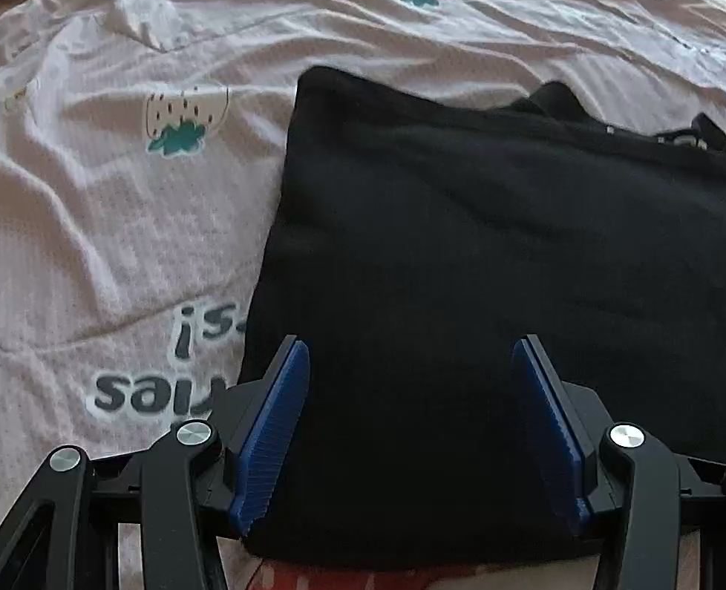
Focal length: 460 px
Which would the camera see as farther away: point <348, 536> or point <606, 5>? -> point <606, 5>
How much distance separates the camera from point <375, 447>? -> 5.3 inches
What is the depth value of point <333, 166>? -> 7.4 inches
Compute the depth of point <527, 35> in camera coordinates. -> 12.3 inches
